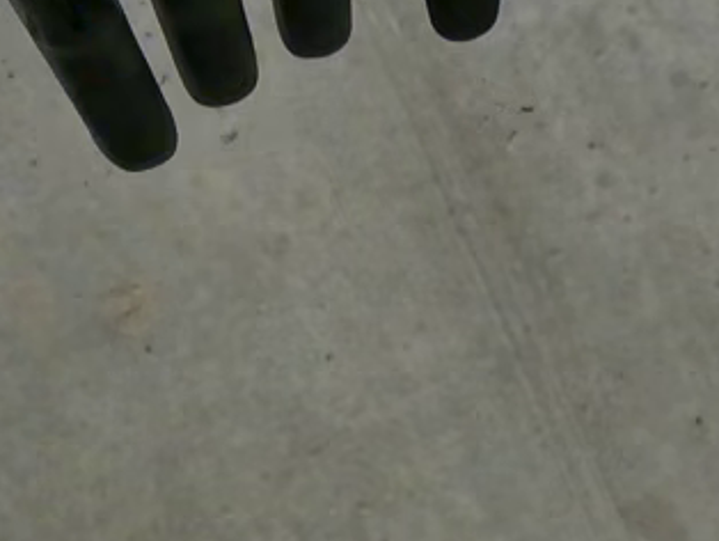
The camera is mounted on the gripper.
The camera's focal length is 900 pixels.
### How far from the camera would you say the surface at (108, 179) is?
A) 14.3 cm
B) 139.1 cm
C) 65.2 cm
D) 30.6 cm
C)

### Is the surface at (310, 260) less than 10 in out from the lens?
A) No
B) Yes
A)

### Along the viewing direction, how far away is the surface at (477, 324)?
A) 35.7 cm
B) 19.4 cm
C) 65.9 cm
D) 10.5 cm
C)

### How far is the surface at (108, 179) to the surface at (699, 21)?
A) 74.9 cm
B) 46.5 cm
B)

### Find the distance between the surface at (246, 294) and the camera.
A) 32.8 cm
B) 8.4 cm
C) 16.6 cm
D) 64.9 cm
D)

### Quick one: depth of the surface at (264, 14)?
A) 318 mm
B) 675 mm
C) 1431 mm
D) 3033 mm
B)

